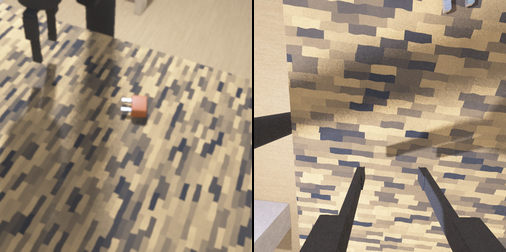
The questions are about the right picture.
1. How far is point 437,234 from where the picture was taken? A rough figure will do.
Maybe 20cm.
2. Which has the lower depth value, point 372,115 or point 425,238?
Point 372,115 is closer to the camera.
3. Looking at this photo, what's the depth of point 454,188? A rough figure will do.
Around 18cm.
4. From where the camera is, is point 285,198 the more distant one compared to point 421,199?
Yes.
